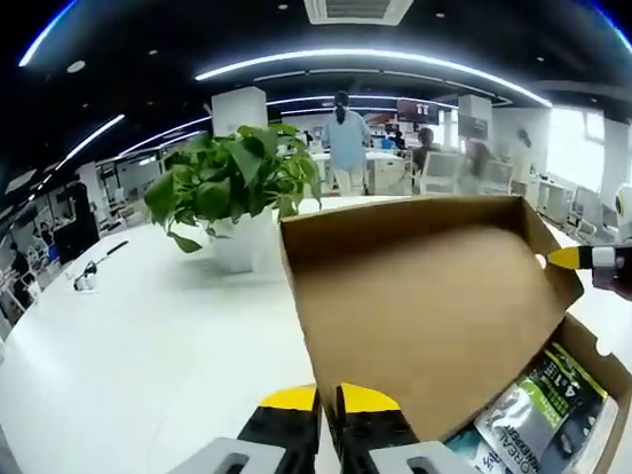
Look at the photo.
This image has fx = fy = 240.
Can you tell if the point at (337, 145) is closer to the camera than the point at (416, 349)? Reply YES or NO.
NO

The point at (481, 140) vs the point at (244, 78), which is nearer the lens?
the point at (481, 140)

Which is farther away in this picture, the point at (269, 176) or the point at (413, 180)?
the point at (413, 180)

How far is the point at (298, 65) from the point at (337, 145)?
2.54 m

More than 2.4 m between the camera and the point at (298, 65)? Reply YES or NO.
YES

